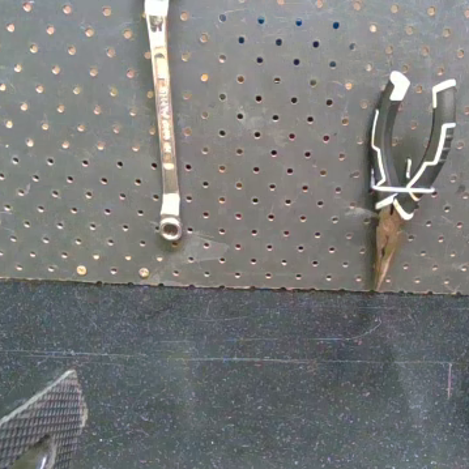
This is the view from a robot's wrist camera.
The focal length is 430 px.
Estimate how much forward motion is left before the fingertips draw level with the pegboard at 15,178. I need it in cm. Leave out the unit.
22.5
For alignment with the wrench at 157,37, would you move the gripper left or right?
left
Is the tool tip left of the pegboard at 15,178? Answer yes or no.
No
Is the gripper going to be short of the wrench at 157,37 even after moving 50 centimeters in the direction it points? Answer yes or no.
No
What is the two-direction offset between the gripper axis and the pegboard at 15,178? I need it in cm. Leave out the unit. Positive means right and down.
[-21.7, 3.0]
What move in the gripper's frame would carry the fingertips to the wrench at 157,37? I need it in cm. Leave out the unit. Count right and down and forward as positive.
[-9.4, -6.7, 23.0]
